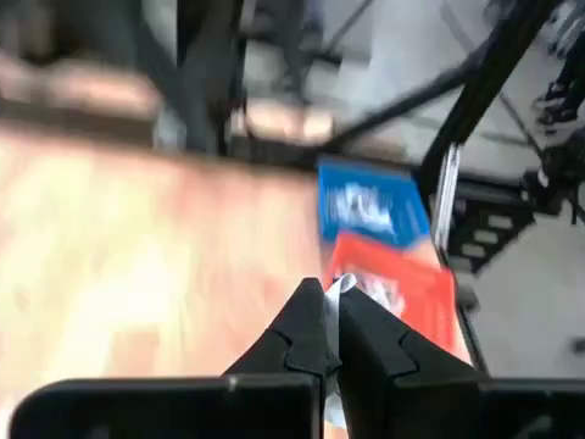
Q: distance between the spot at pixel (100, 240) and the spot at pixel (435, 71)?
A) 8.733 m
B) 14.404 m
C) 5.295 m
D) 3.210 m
D) 3.210 m
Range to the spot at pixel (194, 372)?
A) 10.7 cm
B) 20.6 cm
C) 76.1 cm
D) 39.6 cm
D) 39.6 cm
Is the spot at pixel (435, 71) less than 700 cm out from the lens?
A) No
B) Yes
B) Yes
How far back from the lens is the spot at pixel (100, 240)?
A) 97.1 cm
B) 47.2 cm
B) 47.2 cm
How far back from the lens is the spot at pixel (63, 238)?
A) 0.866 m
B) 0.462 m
B) 0.462 m
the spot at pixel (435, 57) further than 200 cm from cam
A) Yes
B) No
A) Yes
